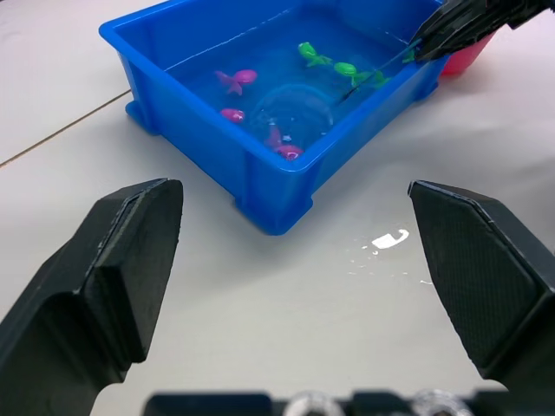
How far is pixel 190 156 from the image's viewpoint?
0.278 metres

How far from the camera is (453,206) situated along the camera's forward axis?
0.256 ft

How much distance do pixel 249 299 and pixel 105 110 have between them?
21.6 centimetres

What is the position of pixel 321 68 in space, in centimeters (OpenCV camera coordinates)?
(4.4, -13.6, 33.7)

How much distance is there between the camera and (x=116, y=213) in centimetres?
6.8

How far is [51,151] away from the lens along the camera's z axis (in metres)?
0.281

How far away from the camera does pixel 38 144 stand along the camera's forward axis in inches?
11.27

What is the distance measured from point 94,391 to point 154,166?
236mm

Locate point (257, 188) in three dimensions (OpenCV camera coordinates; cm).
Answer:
(-1.2, -1.2, 22.7)

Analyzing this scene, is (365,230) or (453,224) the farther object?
(365,230)

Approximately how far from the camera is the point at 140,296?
2.62 inches

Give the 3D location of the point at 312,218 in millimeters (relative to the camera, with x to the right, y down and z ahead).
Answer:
(29, 10, 272)

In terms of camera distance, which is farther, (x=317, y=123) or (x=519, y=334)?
(x=317, y=123)

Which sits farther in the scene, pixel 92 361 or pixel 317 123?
pixel 317 123

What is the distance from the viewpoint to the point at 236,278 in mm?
240

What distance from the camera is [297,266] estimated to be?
25.0 centimetres

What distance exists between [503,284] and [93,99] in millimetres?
347

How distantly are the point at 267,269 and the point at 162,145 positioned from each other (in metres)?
0.140

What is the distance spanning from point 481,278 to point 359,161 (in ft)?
0.814

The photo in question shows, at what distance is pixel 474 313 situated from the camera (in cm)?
7.0

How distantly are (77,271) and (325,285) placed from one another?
205 mm
